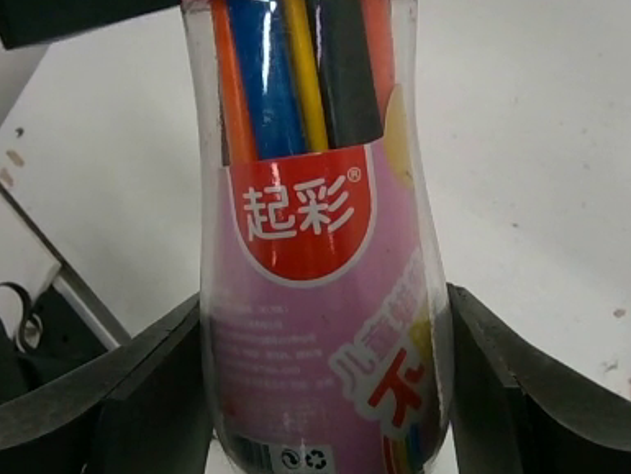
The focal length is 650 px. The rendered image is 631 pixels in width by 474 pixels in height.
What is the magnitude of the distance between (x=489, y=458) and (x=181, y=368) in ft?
0.171

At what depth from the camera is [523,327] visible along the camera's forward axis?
13.22 inches

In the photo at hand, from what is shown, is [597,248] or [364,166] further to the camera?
[597,248]

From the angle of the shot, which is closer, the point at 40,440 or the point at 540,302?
the point at 40,440

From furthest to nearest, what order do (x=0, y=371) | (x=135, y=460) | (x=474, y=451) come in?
1. (x=0, y=371)
2. (x=474, y=451)
3. (x=135, y=460)

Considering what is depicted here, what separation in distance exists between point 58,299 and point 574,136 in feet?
1.305

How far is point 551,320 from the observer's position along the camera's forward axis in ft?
1.079

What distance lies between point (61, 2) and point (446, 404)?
0.138m

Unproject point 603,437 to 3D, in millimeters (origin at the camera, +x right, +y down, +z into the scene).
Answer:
(29, 20, 64)

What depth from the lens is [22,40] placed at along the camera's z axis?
0.586ft

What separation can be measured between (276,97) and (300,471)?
0.207 ft

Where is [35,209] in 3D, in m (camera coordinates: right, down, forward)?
(-0.236, -0.024, 0.561)

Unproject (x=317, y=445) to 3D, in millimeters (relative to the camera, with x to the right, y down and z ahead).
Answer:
(0, 35, 110)

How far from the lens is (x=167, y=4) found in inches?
6.44

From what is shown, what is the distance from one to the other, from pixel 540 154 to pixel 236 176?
0.278 meters

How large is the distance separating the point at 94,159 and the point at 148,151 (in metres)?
0.060

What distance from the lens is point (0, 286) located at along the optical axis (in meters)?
0.559

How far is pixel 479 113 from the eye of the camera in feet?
1.222

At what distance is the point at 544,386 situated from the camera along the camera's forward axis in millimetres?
87

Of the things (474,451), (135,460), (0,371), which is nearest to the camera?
(135,460)

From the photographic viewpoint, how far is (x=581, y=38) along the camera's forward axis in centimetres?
35.0

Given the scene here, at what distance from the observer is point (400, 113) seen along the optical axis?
112 mm
